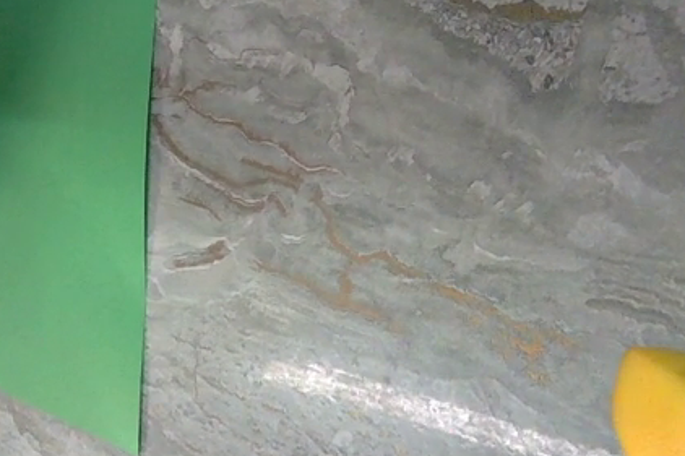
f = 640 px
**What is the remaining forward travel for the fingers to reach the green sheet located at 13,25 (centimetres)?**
18.3 cm forward.

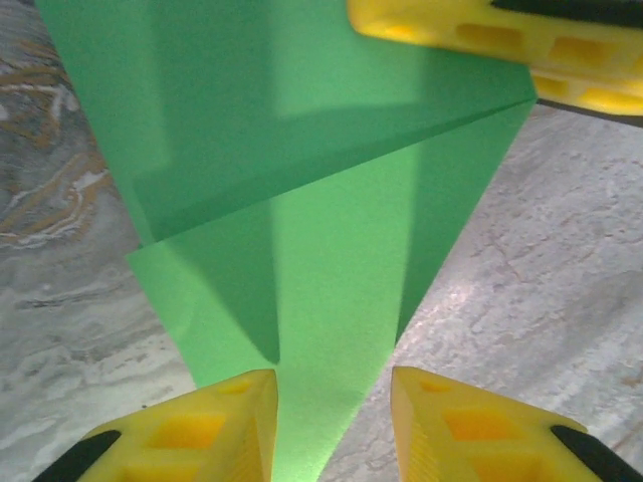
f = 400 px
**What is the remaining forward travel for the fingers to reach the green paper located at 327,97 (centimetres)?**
2.4 cm forward.

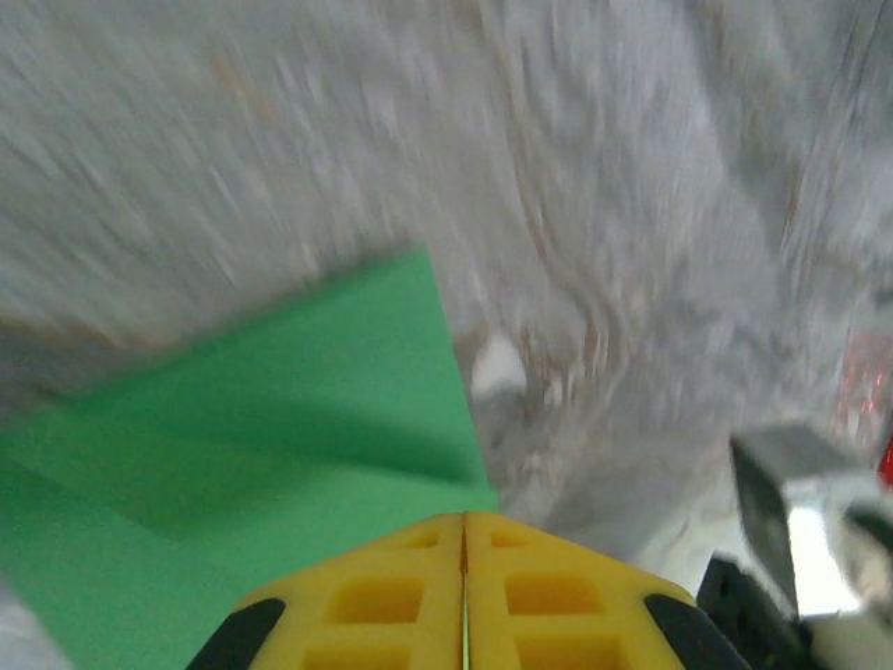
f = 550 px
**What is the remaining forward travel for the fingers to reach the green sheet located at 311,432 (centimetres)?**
3.1 cm forward.

